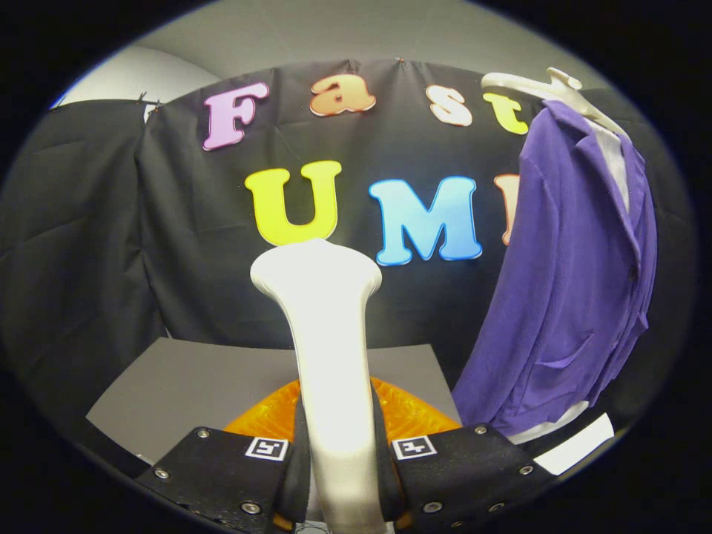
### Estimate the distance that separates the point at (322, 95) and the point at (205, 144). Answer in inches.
around 18.4 in

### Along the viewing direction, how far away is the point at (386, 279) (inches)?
around 32.4 in

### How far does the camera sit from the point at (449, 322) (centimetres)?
around 86.1 cm

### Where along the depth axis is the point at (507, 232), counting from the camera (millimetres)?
around 801 mm

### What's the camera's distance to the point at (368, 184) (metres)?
around 0.756 m

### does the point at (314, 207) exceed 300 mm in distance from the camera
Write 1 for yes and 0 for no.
1

